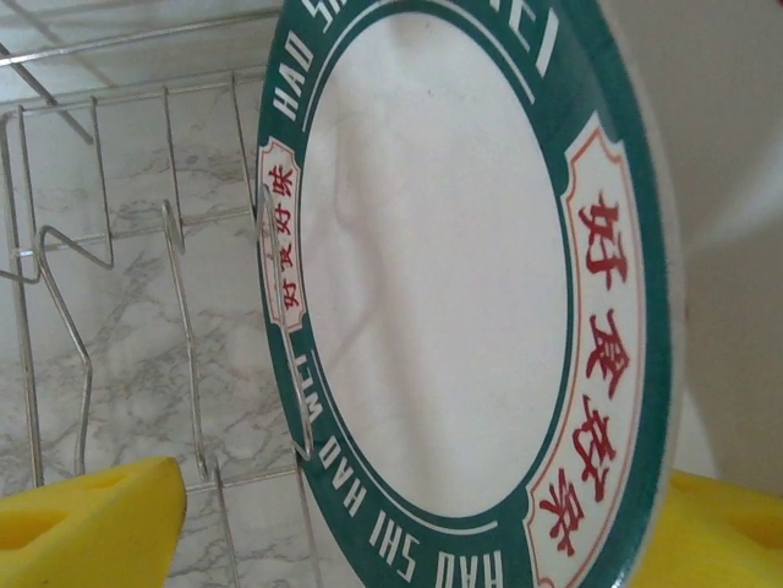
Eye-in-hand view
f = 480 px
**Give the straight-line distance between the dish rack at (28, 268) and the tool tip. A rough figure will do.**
Around 22 cm

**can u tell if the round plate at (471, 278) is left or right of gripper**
Right

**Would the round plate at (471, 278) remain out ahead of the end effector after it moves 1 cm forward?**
Yes

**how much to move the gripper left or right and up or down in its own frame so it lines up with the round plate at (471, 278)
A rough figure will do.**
2 cm to the right; 3 cm up

